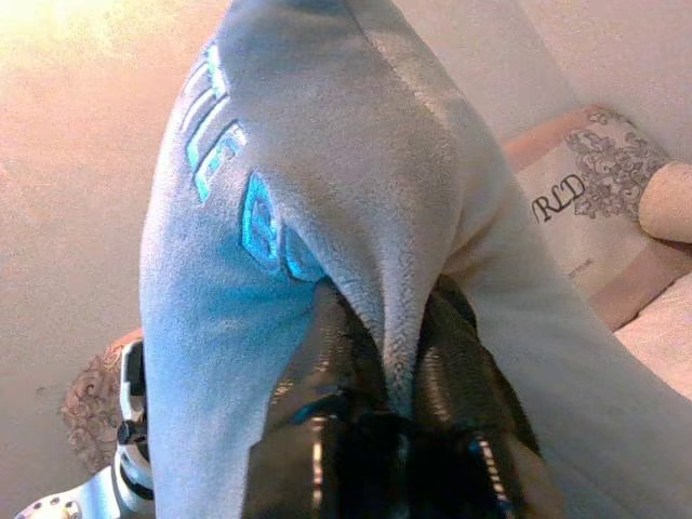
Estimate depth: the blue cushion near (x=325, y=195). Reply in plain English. In camera coordinates, the blue cushion near (x=325, y=195) has a depth of 0.088 meters.
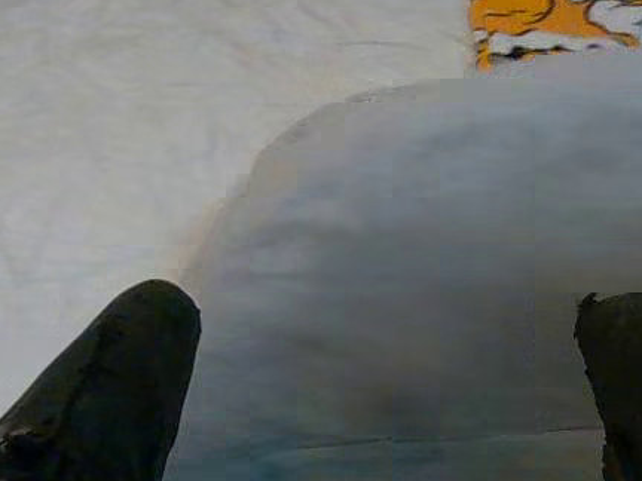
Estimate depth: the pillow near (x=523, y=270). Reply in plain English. In camera coordinates, the pillow near (x=523, y=270) has a depth of 0.154 meters.
